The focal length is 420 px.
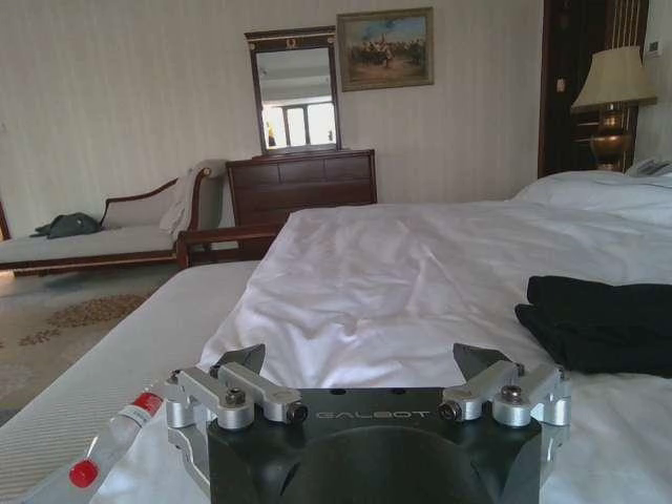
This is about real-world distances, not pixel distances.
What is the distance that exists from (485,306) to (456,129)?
339.7 centimetres

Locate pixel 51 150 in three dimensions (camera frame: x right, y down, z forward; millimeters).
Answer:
(-2494, -937, 3579)

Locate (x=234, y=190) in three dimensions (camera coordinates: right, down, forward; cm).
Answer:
(-81.9, -53.4, 327.4)

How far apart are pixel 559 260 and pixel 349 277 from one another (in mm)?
432

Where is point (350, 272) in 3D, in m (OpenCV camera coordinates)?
(0.024, 0.030, 0.862)

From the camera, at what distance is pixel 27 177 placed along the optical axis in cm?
362.1

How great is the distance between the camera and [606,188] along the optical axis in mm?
1369

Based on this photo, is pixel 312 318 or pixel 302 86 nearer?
pixel 312 318

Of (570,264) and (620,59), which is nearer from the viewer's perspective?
(570,264)

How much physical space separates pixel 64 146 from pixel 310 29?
234.3cm

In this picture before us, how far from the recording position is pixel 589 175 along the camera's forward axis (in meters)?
1.673

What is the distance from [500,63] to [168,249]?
318.1cm

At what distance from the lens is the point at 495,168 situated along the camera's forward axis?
3.805 m

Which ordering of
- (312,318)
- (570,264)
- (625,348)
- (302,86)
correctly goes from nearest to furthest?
(625,348) < (312,318) < (570,264) < (302,86)

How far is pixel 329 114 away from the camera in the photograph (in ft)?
11.771

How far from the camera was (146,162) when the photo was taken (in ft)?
11.945

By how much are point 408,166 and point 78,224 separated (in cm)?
287.5

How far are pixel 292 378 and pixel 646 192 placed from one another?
123.5 cm

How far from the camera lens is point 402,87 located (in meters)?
3.605

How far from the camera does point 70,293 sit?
3.106 meters

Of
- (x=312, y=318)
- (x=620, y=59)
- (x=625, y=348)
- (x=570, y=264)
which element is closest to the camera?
(x=625, y=348)

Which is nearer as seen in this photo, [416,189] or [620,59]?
[620,59]

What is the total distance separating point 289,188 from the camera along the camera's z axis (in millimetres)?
3287
